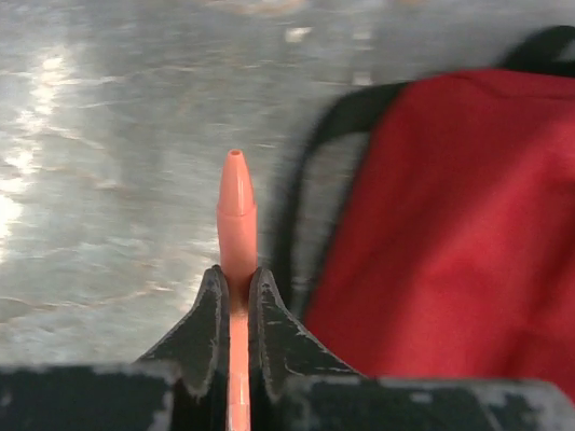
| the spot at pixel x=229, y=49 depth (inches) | 9.4 |
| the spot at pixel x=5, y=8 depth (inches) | 7.8 |
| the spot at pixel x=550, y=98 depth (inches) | 8.8 |
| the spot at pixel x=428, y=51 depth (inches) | 11.1 |
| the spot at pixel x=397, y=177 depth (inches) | 9.8 |
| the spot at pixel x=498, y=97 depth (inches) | 9.3 |
